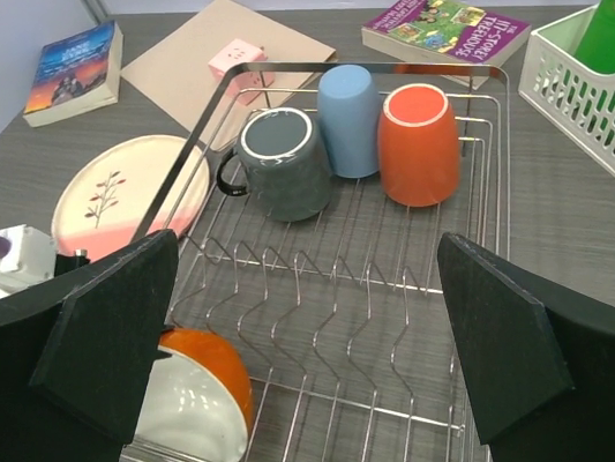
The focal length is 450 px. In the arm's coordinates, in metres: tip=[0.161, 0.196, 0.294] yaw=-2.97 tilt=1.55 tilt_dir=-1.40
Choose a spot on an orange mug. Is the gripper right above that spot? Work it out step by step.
Orange mug: at (419, 133)
Spot straight below the gripper: (384, 429)
Offset right in the image ≈ 0.060 m
Offset up in the image ≈ 0.205 m
Image right, in the arm's axes = (cos(yaw), sin(yaw)) = (cos(-2.97), sin(-2.97)) = (-0.985, -0.171)
Image up, in the arm's axes = (-sin(yaw), cos(yaw)) = (0.171, -0.985)
Move = offset right × image right + offset up × image up = 0.060 × (-0.985, -0.171) + 0.205 × (0.171, -0.985) = (-0.024, -0.212) m
Target = tip + move = (0.161, 0.196) + (-0.024, -0.212) = (0.137, -0.016) m
Length of the move = √((-0.024)² + (-0.212)²) = 0.213 m
Lined up (within 0.02 m)? 0.213 ≥ 0.02, so no
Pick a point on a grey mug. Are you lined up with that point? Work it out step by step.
Grey mug: at (280, 150)
Spot straight below the gripper: (384, 429)
Offset right in the image ≈ -0.066 m
Offset up in the image ≈ 0.215 m
Image right, in the arm's axes = (cos(yaw), sin(yaw)) = (cos(-2.97), sin(-2.97)) = (-0.985, -0.171)
Image up, in the arm's axes = (-sin(yaw), cos(yaw)) = (0.171, -0.985)
Move = offset right × image right + offset up × image up = -0.066 × (-0.985, -0.171) + 0.215 × (0.171, -0.985) = (0.102, -0.200) m
Target = tip + move = (0.161, 0.196) + (0.102, -0.200) = (0.263, -0.004) m
Length of the move = √(0.102² + (-0.200)²) = 0.225 m
Lined up (within 0.02 m)? 0.225 ≥ 0.02, so no
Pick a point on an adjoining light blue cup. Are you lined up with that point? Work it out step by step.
Adjoining light blue cup: at (350, 102)
Spot straight below the gripper: (384, 429)
Offset right in the image ≈ 0.002 m
Offset up in the image ≈ 0.254 m
Image right, in the arm's axes = (cos(yaw), sin(yaw)) = (cos(-2.97), sin(-2.97)) = (-0.985, -0.171)
Image up, in the arm's axes = (-sin(yaw), cos(yaw)) = (0.171, -0.985)
Move = offset right × image right + offset up × image up = 0.002 × (-0.985, -0.171) + 0.254 × (0.171, -0.985) = (0.041, -0.251) m
Target = tip + move = (0.161, 0.196) + (0.041, -0.251) = (0.202, -0.055) m
Length of the move = √(0.041² + (-0.251)²) = 0.254 m
Lined up (within 0.02 m)? 0.254 ≥ 0.02, so no
